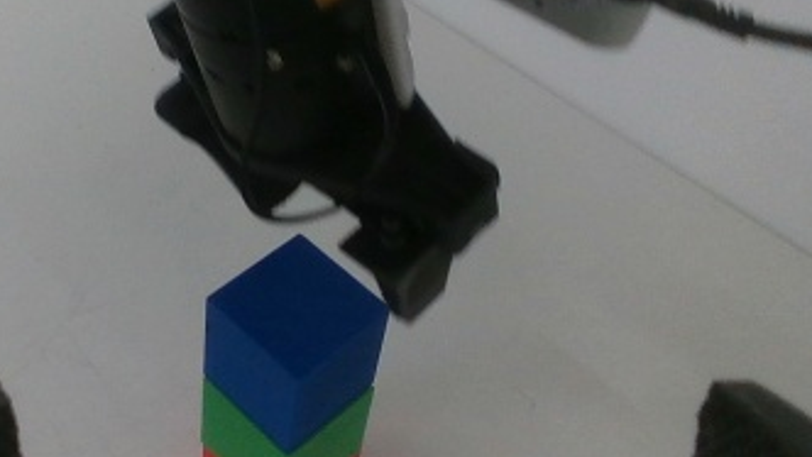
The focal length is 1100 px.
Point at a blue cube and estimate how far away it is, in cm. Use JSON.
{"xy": [294, 318], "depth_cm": 39.2}
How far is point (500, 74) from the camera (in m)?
0.751
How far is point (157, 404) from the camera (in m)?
0.540
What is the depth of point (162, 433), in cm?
52.9
